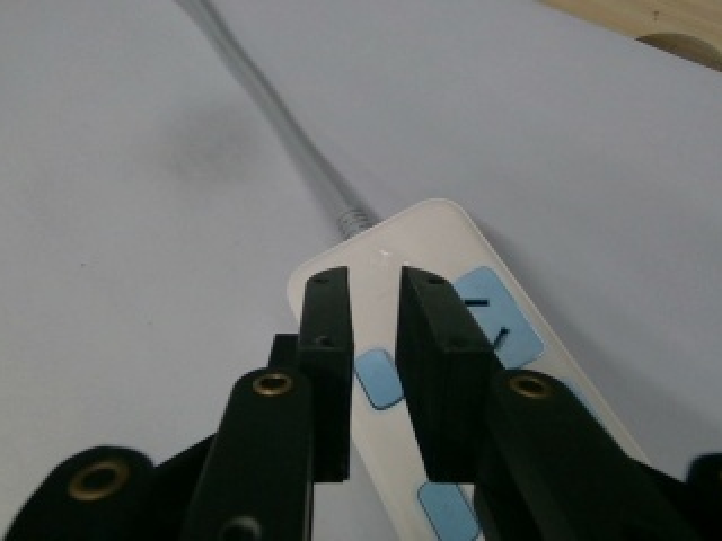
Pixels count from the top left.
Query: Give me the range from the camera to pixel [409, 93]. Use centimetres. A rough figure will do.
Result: 24 cm
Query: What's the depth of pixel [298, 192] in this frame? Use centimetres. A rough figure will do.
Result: 22 cm
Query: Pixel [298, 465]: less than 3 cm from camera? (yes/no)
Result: no
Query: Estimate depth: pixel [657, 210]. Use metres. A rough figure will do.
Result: 0.19 m
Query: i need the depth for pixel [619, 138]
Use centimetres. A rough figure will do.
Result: 21 cm
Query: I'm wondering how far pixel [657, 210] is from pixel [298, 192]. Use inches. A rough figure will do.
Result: 6 in
